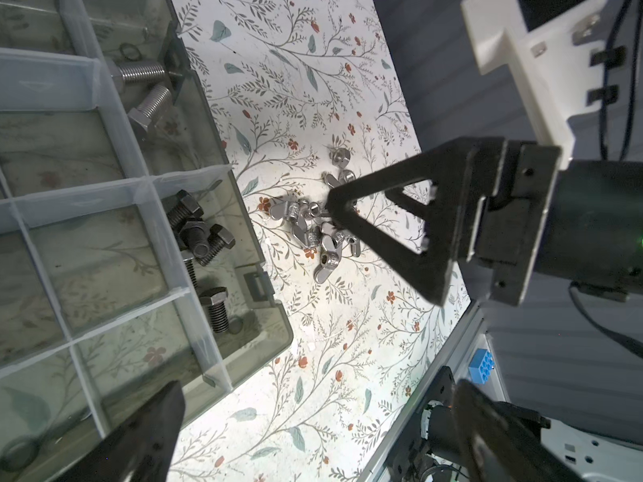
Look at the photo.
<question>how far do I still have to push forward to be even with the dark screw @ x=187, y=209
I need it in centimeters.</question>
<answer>15 cm</answer>
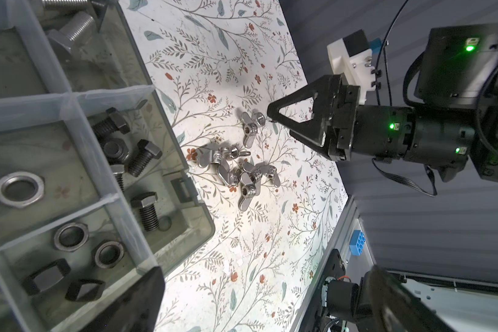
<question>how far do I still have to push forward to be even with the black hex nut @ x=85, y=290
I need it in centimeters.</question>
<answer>4 cm</answer>
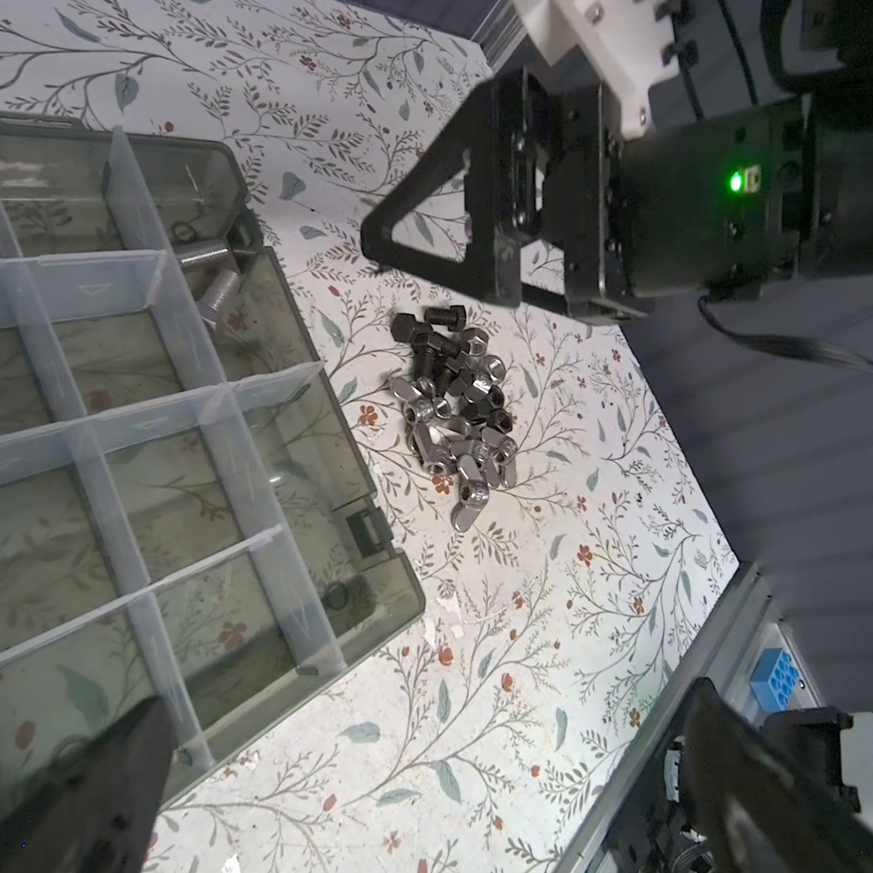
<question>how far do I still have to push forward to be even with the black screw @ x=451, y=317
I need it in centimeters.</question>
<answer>38 cm</answer>
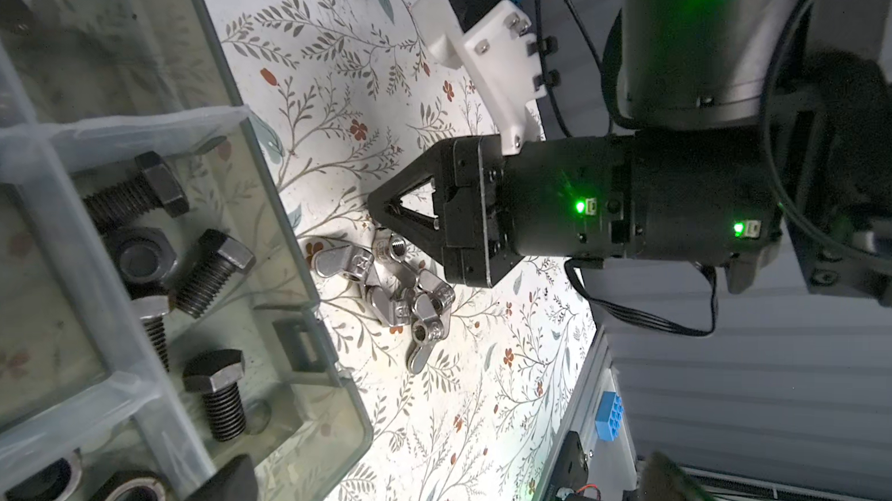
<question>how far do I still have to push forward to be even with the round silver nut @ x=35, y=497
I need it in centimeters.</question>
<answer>2 cm</answer>
